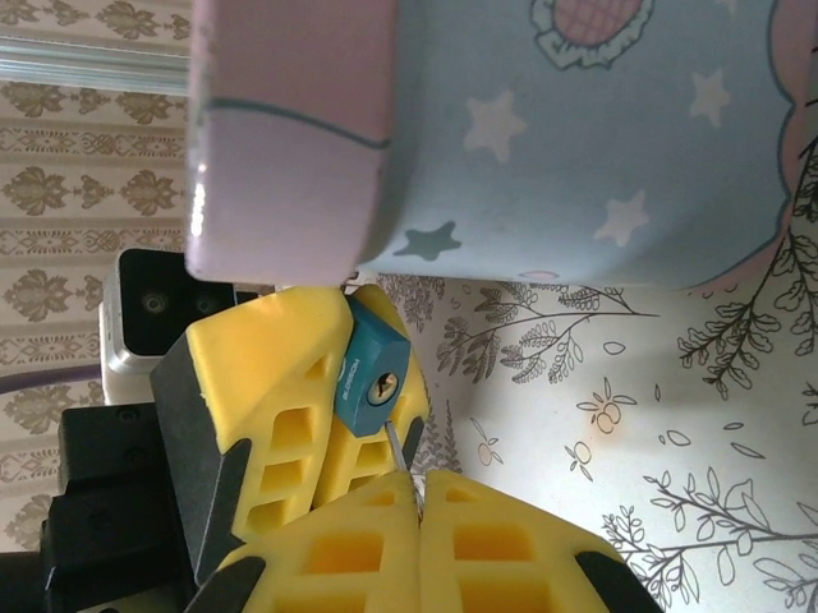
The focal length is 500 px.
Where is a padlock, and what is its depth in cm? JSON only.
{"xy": [371, 376], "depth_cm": 10.6}
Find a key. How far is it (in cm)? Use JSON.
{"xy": [396, 443], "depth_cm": 12.9}
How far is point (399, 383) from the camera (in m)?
0.112
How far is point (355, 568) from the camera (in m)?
0.072
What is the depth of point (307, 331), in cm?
10.7
